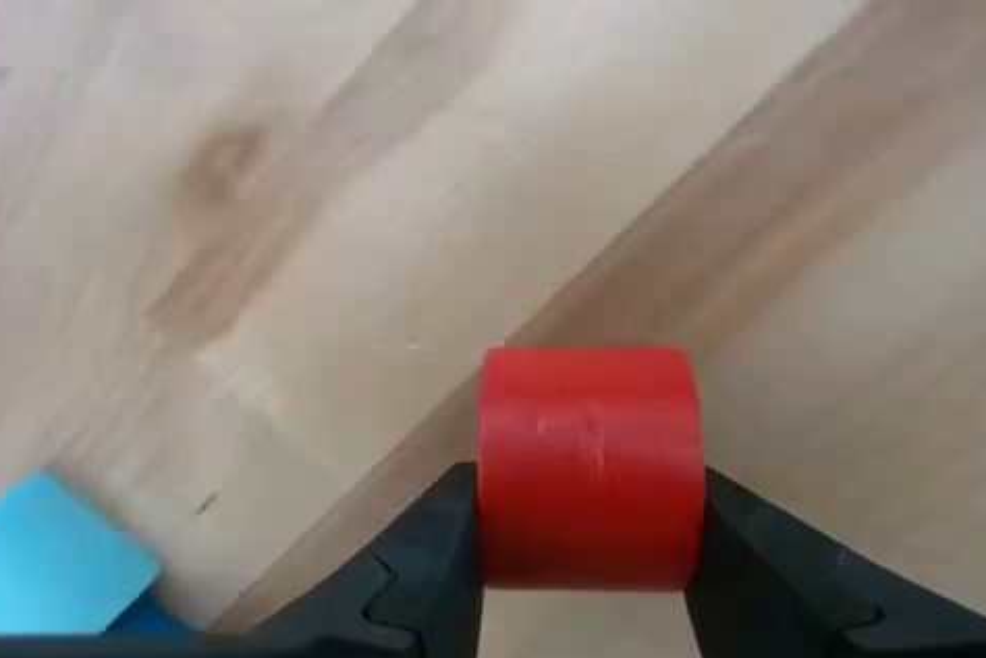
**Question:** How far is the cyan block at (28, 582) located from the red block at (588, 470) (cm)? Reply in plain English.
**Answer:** As the crow flies, the cyan block at (28, 582) to the red block at (588, 470) is 9.9 cm.

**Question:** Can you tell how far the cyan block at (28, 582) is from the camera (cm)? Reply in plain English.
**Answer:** The depth at the cyan block at (28, 582) is 11.4 cm.

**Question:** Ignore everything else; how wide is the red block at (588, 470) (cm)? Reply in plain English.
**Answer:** The real width of the red block at (588, 470) is roughly 3.0 cm.

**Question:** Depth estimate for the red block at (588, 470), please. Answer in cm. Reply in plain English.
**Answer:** The red block at (588, 470) is at a depth of 9.1 cm.

